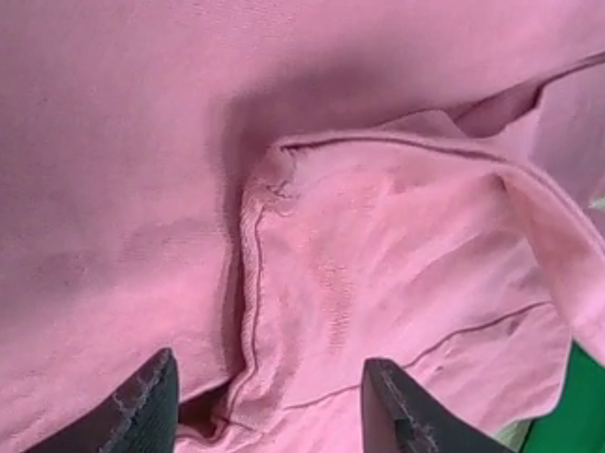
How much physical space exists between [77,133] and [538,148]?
0.192 m

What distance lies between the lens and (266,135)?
0.579 ft

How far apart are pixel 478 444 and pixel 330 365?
0.138 m

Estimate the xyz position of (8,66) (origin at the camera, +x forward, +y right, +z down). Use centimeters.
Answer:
(12.4, -4.9, -2.7)

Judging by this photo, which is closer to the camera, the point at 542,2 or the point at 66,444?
the point at 66,444

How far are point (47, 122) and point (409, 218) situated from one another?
12.2 centimetres

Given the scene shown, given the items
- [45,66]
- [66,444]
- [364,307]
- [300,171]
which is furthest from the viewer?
[364,307]

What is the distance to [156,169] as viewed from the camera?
0.157 m

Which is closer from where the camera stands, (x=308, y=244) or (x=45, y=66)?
(x=45, y=66)

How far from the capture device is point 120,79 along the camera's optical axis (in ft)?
0.462

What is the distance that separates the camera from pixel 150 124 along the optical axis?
15.0cm

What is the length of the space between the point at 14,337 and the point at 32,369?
1.0 cm

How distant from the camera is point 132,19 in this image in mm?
136

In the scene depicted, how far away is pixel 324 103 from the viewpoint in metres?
0.187

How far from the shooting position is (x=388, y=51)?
19.4 cm

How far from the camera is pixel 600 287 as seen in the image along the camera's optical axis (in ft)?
0.783

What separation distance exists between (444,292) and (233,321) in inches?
4.25

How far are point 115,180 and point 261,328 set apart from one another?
2.40 inches

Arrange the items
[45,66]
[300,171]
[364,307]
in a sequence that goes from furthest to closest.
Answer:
[364,307] → [300,171] → [45,66]

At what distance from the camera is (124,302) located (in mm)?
165

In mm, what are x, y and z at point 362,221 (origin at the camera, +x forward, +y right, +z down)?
(211, 17, -1)

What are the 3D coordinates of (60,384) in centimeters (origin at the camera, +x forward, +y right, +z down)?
(16.0, -5.4, 3.5)
